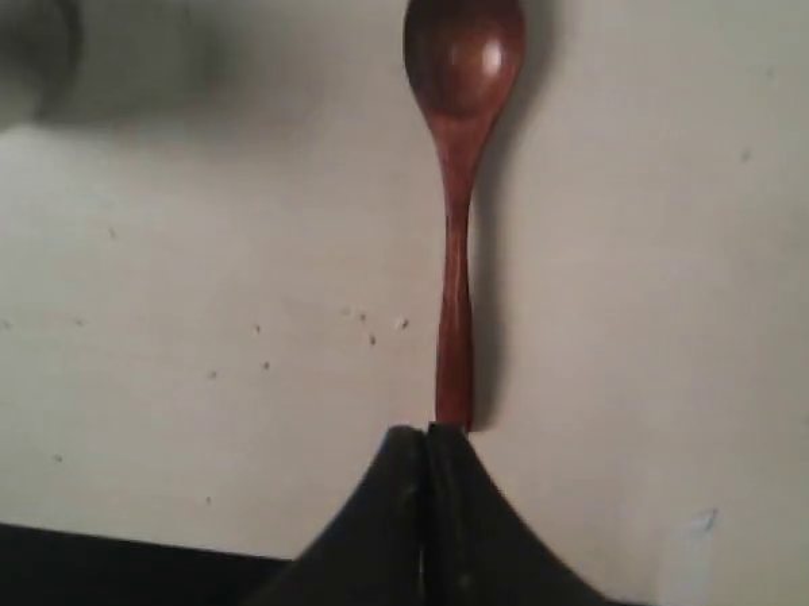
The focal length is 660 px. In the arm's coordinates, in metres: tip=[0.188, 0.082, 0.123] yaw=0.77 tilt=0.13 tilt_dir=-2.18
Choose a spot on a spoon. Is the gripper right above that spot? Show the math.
Spoon: at (463, 43)
Going straight down, the gripper lands at: (470, 251)
Offset right in the image ≈ -0.005 m
Offset up in the image ≈ 0.071 m
Image right, in the arm's axes = (cos(yaw), sin(yaw)) = (cos(0.77), sin(0.77)) = (0.718, 0.696)
Image up, in the arm's axes = (-sin(yaw), cos(yaw)) = (-0.696, 0.718)
Move = offset right × image right + offset up × image up = -0.005 × (0.718, 0.696) + 0.071 × (-0.696, 0.718) = (-0.053, 0.047) m
New position = tip + move = (0.188, 0.082) + (-0.053, 0.047) = (0.135, 0.129) m
Length of the move = √((-0.053)² + 0.047²) = 0.071 m
Lined up (within 0.02 m)? 0.071 ≥ 0.02, so no
